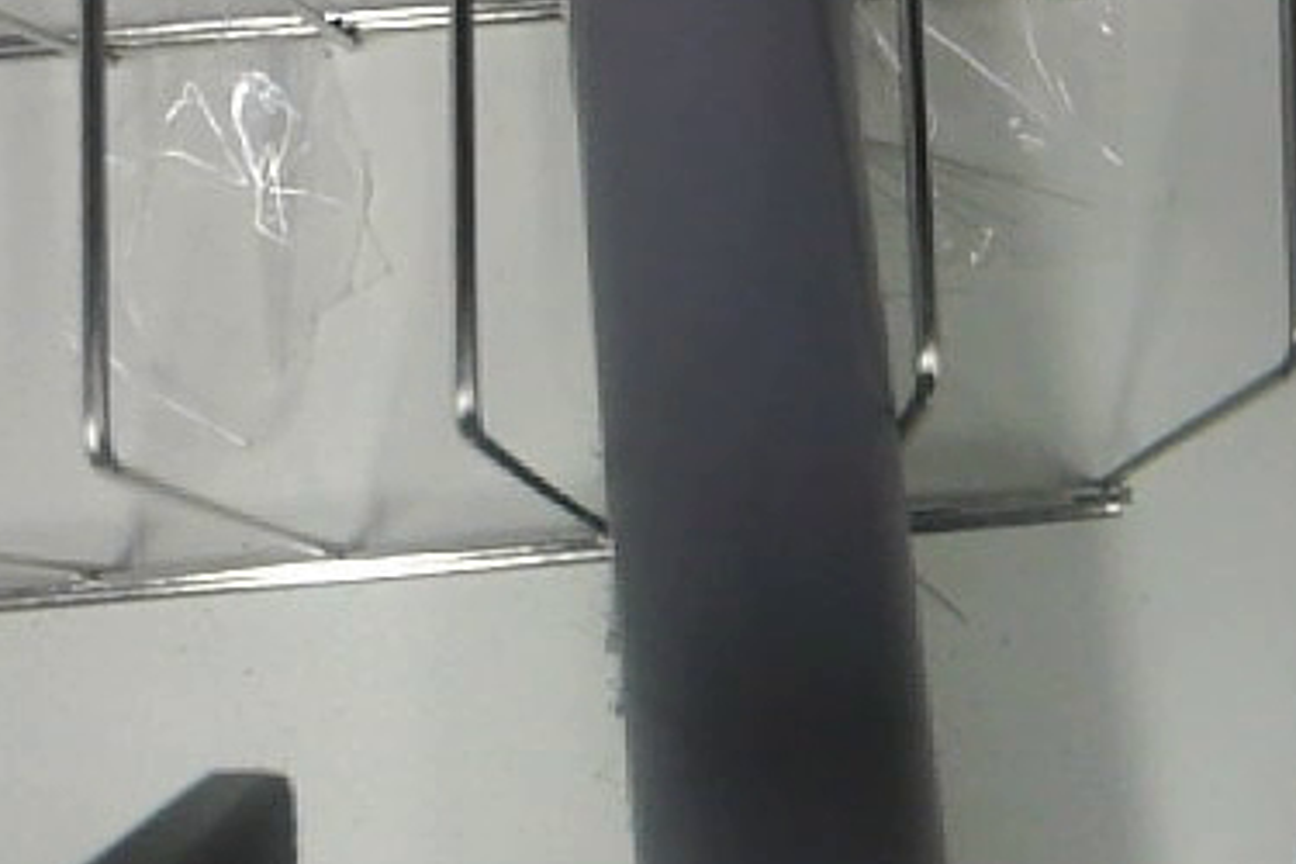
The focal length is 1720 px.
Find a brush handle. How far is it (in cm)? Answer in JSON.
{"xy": [744, 537], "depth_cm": 16.0}
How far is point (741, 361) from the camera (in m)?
0.161
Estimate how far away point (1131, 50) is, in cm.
26.2
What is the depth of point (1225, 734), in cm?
25.6
